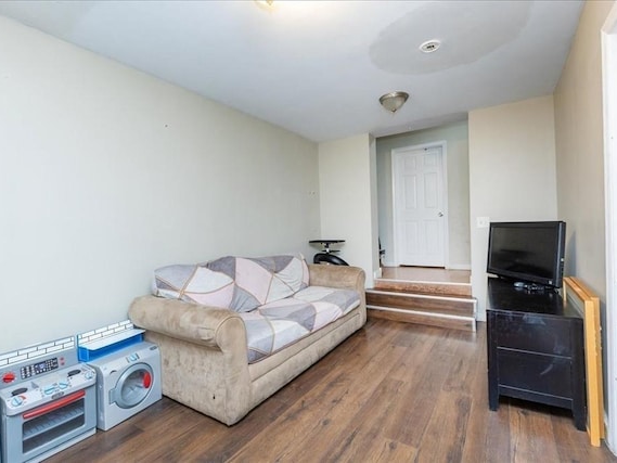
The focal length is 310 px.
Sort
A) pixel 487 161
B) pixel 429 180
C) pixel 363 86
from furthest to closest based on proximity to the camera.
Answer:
pixel 429 180
pixel 487 161
pixel 363 86

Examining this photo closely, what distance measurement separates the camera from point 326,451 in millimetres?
1586

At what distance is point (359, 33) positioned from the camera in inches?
78.9

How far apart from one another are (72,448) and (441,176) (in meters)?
5.28

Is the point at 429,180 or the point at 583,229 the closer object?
the point at 583,229

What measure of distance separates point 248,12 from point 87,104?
4.19 ft

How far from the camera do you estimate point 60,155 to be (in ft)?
6.31

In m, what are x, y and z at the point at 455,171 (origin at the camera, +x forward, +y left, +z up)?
(4.92, -2.33, 0.95)

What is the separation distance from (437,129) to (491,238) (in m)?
2.71

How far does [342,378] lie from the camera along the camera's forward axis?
2.35 meters

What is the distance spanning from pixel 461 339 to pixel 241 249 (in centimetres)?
241

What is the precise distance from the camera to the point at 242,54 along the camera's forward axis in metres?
2.21

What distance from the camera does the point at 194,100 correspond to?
2.80 metres

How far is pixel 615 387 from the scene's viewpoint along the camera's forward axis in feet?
4.88

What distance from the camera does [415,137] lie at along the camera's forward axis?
5191 millimetres

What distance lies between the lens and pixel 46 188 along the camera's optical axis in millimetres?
1859

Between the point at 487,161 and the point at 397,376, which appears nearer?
the point at 397,376

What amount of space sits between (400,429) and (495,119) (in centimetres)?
331

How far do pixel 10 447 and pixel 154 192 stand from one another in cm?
170

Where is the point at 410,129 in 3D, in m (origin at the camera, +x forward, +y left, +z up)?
(4.18, -1.37, 1.38)

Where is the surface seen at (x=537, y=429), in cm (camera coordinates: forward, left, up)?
(171, -126, -109)

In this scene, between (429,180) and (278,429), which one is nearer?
(278,429)

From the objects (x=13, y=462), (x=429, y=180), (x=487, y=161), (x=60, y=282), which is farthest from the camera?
(x=429, y=180)
